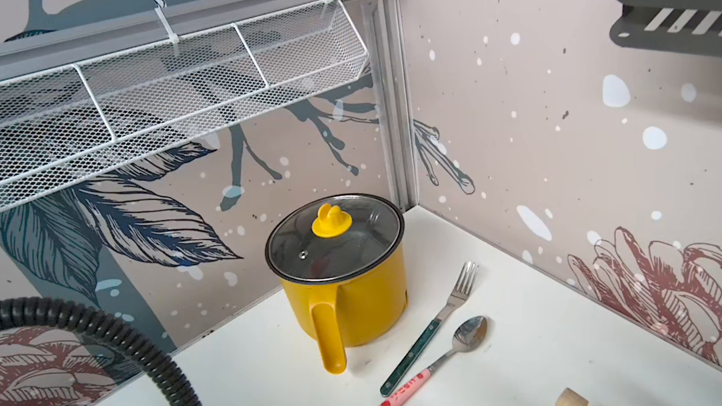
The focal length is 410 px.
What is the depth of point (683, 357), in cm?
45.9
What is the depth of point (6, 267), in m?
0.459
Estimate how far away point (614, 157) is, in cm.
46.7
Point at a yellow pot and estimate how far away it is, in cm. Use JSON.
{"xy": [332, 248], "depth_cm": 47.1}
